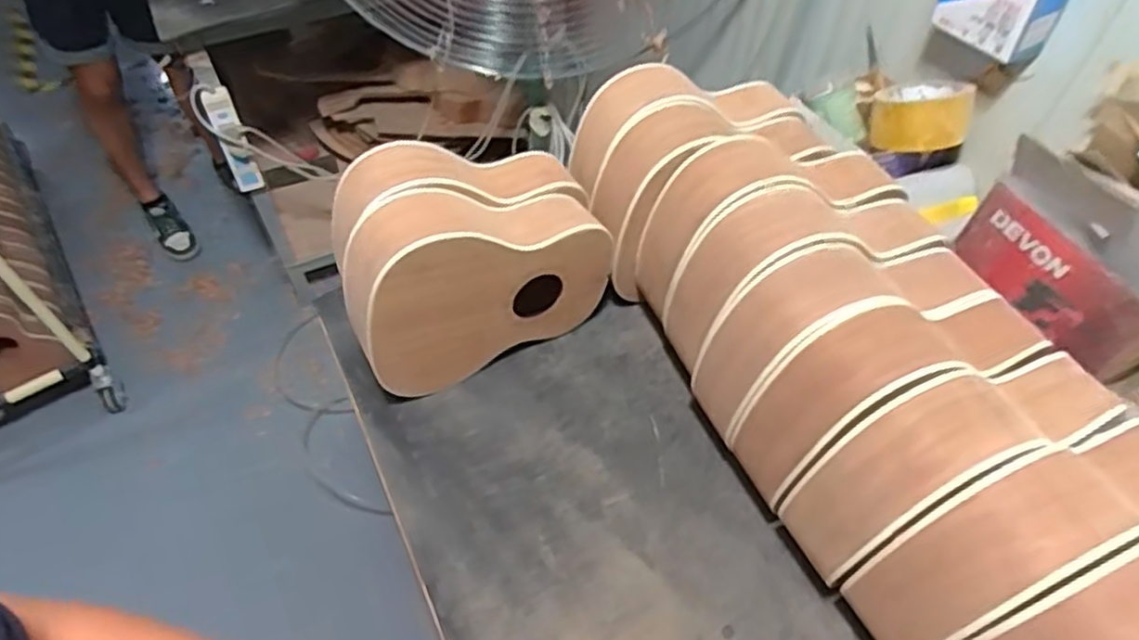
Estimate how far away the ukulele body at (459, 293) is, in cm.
69.7
